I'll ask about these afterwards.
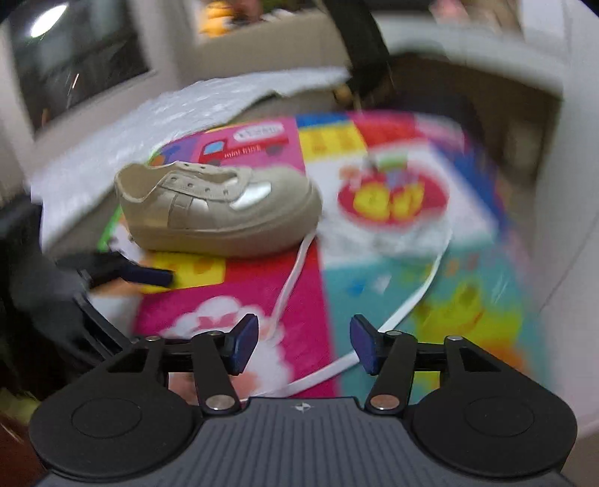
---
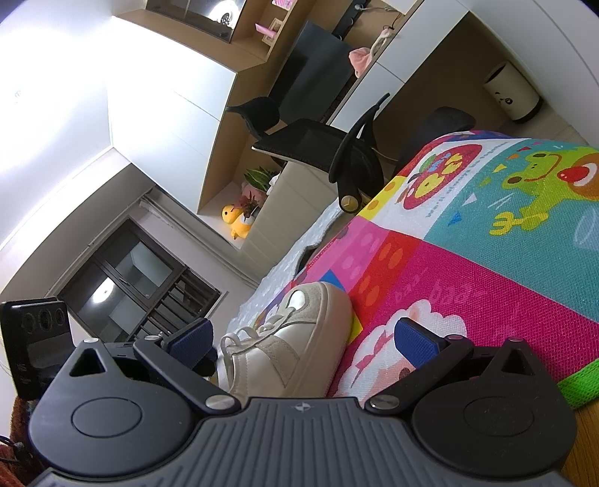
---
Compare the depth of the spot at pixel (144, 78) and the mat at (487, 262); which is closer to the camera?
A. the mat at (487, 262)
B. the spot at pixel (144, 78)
A

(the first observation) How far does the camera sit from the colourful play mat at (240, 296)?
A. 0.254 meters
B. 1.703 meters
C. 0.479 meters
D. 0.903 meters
A

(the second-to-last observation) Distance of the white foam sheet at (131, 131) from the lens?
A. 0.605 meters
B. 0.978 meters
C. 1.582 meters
B

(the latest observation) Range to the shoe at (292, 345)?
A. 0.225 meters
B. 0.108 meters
A

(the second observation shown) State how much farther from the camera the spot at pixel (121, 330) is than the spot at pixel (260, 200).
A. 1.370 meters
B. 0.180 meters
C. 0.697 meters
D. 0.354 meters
D

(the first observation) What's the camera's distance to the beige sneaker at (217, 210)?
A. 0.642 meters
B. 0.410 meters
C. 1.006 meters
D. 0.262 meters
D

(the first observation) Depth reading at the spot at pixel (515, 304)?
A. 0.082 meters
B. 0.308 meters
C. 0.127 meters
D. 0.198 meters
D

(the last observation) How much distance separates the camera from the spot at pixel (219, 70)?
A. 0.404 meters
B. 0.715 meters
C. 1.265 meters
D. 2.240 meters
C

